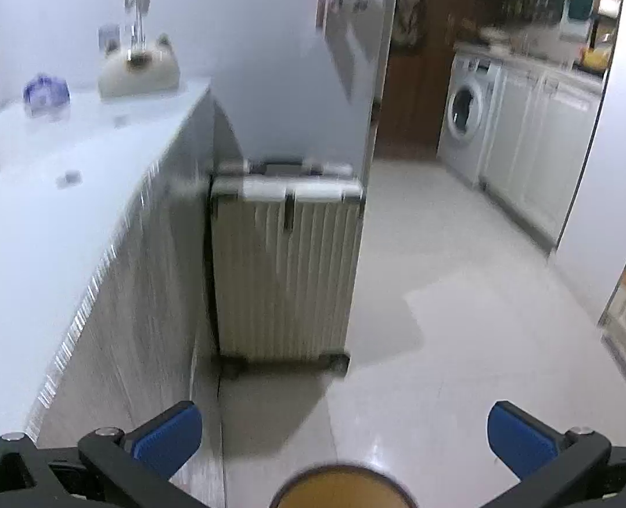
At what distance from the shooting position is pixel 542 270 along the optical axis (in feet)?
5.947

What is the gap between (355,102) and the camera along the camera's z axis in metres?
1.049

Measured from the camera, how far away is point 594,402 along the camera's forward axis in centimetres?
110.7

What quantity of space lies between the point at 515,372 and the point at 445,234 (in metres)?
0.930

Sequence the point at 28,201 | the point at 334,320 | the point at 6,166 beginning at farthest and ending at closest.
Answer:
the point at 334,320, the point at 6,166, the point at 28,201

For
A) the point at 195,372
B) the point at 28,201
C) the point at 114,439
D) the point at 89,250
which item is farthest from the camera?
the point at 195,372

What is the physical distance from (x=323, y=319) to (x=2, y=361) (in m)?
0.948

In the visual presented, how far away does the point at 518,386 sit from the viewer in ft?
3.853

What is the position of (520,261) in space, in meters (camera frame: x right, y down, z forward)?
(0.969, 0.016, 1.869)

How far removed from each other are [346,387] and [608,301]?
1.133m

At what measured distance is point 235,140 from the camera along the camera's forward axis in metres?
1.063

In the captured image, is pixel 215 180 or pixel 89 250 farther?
pixel 215 180

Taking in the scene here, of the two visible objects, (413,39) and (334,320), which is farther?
(413,39)

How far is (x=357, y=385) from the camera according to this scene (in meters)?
1.160

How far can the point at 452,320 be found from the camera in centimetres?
144.6

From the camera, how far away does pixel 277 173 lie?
1.010 meters

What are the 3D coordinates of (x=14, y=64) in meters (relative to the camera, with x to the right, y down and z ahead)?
(-0.782, -0.521, 0.855)

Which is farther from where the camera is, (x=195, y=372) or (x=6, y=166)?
(x=195, y=372)

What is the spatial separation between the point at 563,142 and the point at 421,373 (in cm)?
132.9

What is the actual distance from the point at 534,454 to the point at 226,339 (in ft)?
3.454

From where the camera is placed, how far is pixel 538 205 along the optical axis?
77.21 inches

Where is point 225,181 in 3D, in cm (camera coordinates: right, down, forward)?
(-19.9, -16.8, 96.6)

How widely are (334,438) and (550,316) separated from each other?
1.036 m
